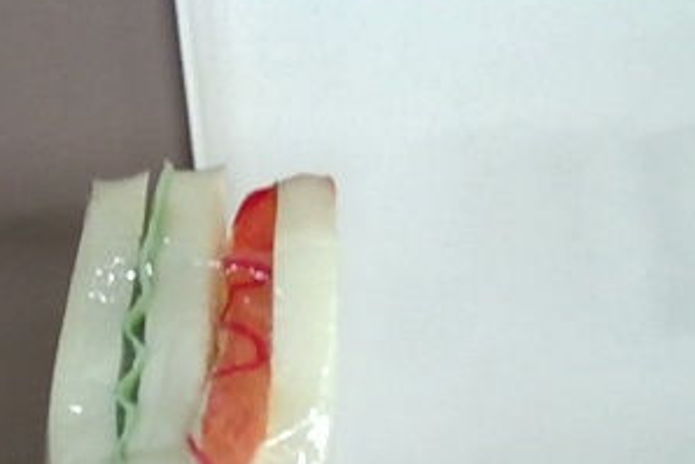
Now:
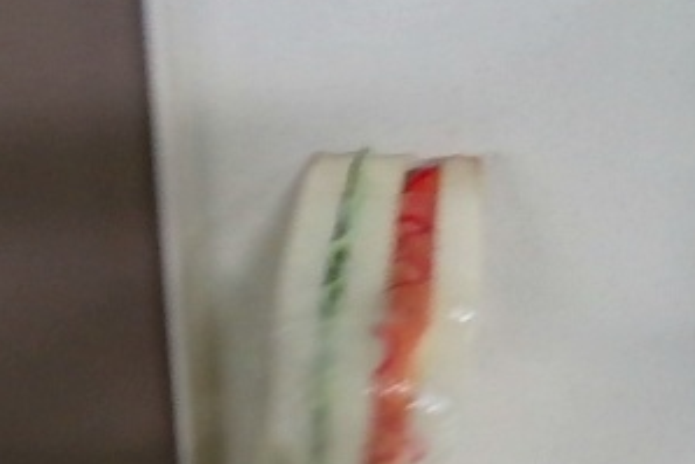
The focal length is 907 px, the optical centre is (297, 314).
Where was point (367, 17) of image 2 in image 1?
[359, 26]
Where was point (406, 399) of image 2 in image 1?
moved
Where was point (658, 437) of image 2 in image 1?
[624, 366]
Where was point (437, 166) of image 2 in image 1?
moved
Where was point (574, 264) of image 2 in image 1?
[543, 222]
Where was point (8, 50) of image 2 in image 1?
[61, 70]
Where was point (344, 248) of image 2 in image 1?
moved
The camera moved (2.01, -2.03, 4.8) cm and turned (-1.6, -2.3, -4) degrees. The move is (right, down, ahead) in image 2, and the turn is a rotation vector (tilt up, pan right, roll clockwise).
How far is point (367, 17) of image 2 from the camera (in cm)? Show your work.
In image 1: (359, 26)
Lens distortion: small
Without the rotation = (359, 26) rotated by (1.6, 2.3, 4) degrees = (418, 3)
Disparity in x = 418 - 367 = 51 px
Pixels from centre = 418 - 297 = 121 px
Depth = (focal length * move right - pixels from centre * move ahead) / disparity = (907 * 2.01 - 121 * 4.8) / 51 = (1823.07 - 580.8) / 51 = 1242.27 / 51 = 24.4 cm
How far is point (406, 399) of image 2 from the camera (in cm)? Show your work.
In image 1: it moved, so can't triangulate
Estimated depth ≈ 21.2 cm
